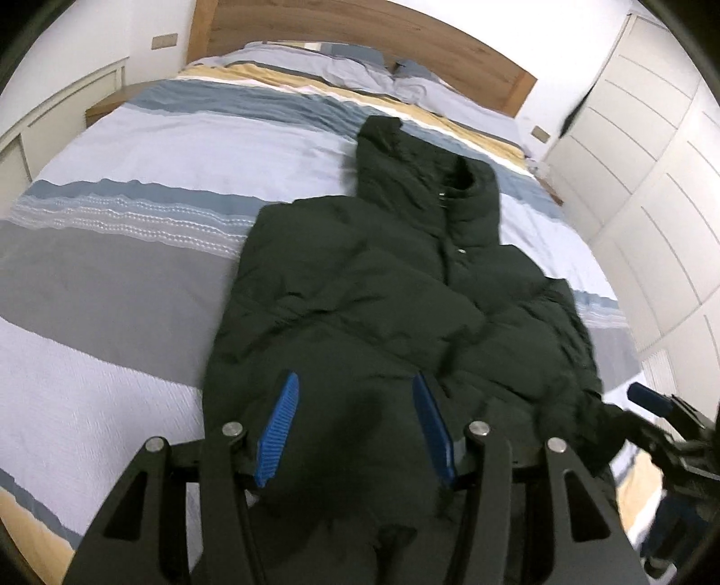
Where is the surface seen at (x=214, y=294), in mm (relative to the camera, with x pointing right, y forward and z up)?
(-140, 246, 9)

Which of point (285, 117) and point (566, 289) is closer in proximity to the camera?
point (566, 289)

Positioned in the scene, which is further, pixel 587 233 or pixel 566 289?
pixel 587 233

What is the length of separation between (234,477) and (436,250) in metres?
0.325

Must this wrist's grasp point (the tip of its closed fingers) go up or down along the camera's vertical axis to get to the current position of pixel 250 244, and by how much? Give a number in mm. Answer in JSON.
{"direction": "up", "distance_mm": 91}

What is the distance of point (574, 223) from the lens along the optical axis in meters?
1.274

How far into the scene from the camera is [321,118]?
0.578 metres

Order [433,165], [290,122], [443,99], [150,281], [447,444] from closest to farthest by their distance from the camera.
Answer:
[447,444], [150,281], [433,165], [290,122], [443,99]

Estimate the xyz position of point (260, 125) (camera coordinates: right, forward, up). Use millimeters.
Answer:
(-205, 473, 379)

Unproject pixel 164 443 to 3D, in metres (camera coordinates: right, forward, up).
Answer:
(-0.058, 0.060, -0.043)

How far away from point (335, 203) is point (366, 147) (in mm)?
174

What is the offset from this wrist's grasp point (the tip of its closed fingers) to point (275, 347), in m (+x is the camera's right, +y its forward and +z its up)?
(-0.059, 0.062, 0.002)

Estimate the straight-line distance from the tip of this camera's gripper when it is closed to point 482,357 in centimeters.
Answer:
15.0

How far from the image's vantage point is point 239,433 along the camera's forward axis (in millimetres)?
70

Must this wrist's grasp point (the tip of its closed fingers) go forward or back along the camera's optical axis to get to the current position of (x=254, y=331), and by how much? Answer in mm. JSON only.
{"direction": "forward", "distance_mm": 69}

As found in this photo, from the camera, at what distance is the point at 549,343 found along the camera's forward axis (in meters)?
0.251

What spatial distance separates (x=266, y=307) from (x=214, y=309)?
6.6 cm

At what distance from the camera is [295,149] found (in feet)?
1.463

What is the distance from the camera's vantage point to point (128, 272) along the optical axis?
220 mm

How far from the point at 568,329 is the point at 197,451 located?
1.296 ft

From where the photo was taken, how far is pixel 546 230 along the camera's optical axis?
24.86 inches

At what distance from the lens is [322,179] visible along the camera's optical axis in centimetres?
41.2

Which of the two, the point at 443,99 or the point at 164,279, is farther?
the point at 443,99

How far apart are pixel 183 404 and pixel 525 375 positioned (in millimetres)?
308

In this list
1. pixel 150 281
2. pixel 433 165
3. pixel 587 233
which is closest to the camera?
pixel 150 281

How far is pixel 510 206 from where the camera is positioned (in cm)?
61.8

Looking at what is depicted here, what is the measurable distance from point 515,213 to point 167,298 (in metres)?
0.738
